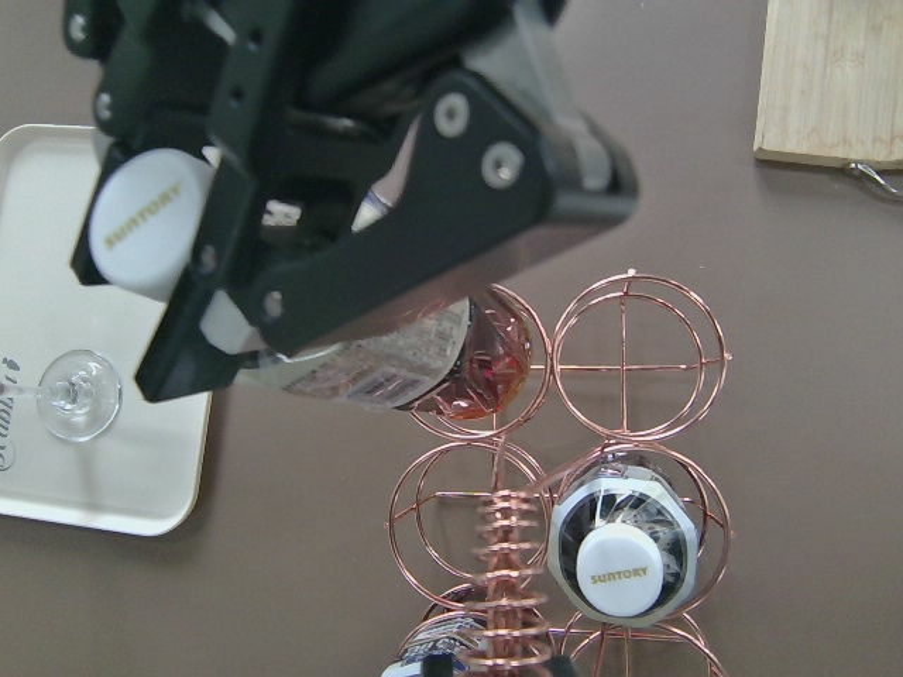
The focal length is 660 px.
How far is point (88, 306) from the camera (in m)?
0.512
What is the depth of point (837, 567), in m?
0.423
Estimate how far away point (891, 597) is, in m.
0.416
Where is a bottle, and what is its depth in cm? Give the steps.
Location: (622, 535)
Edge pixels: (564, 589), (682, 504)
Span in pixels = sqrt((682 - 564)**2 + (589 - 504)**2) = 145 px
Physical span ~ 6.7 cm
Distance = focal length * physical span / span in pixels = 660 * 6.7 / 145 = 30.5 cm
